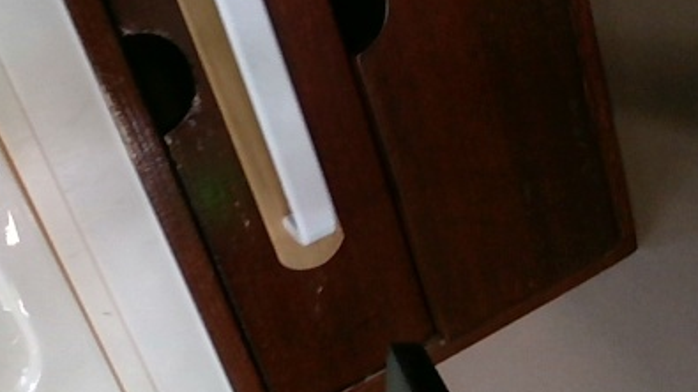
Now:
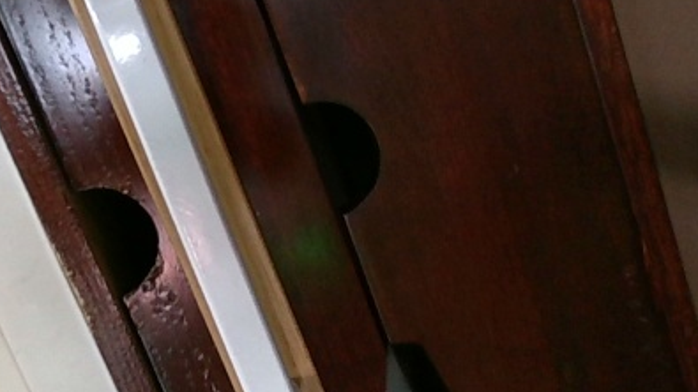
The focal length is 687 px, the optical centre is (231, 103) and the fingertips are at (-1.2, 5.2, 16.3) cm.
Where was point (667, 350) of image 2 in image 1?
[598, 170]
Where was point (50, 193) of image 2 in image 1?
[100, 37]
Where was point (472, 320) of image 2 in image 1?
[456, 148]
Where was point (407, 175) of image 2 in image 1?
[407, 21]
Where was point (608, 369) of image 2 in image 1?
[557, 187]
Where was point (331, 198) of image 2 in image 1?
[343, 42]
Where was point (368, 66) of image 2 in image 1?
out of view
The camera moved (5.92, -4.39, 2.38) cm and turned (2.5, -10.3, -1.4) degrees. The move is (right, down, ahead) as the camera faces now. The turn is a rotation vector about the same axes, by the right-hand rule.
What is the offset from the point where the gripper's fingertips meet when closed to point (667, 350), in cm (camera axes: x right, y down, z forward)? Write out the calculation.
In image 1: (598, 170)
Lens distortion: small
Corrected for the turn = (598, 170) rotated by (-2.5, 10.3, 1.4) degrees = (776, 223)
Parallax in y = 223 - 350 = -127 px
Pixels from centre = 223 - 103 = 120 px
Depth = (focal length * move down - pixels from centre * move ahead) / parallax = (687 * (-4.39) - 120 * 2.38) / (-127) = (-3015.93 - 285.6) / (-127) = -3301.53 / (-127) = 26.0 cm
Right of the camera ~ 16.6 cm
Down from the camera ~ 9.5 cm
Offset = (right, down, depth) - fingertips = (16.6, 9.5, 26.0) - (-1.2, 5.2, 16.3) = (17.8, 4.3, 9.7) cm
Would the fingertips close on that exact spot? no
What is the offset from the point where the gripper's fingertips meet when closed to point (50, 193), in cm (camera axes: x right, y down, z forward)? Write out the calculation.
In image 1: (100, 37)
Lens distortion: small
Corrected for the turn = (100, 37) rotated by (-2.5, 10.3, 1.4) degrees = (227, 66)
Parallax in x = 227 - 50 = 177 px
Pixels from centre = 227 - 231 = -4 px
Depth = (focal length * move right - pixels from centre * move ahead) / parallax = (687 * 5.92 - (-4) * 2.38) / 177 = (4067.04 - (-9.52)) / 177 = 4076.56 / 177 = 23.0 cm
Right of the camera = (x - centre x) * depth / focal length = (50 - 231) * 23.0 / 687 = -6.1 cm
Down from the camera = (y - centre y) * depth / focal length = (193 - 103) * 23.0 / 687 = 3.0 cm
Offset = (right, down, depth) - fingertips = (-6.1, 3.0, 23.0) - (-1.2, 5.2, 16.3) = (-4.9, -2.2, 6.7) cm
Would the fingertips close on that exact spot? no
